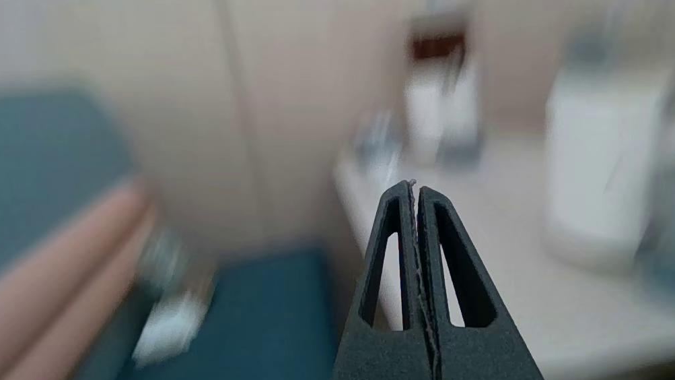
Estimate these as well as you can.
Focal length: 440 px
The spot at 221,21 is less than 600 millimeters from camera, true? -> No.
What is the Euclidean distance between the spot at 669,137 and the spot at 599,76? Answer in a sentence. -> It comes to 115 millimeters.
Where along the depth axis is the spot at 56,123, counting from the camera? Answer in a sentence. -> The camera is 1083 millimeters from the spot at 56,123.
